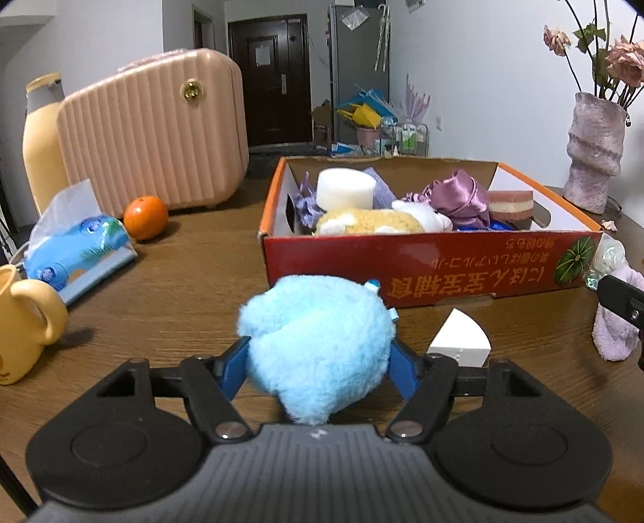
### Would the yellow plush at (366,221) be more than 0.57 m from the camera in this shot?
No.

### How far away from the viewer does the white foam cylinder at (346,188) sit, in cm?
About 28.7 cm.

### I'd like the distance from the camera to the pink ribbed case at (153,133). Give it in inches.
About 13.4 in.

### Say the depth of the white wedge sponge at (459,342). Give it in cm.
About 17.8 cm.

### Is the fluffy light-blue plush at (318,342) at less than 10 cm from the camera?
No.

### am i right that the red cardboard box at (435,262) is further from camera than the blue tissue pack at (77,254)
No.

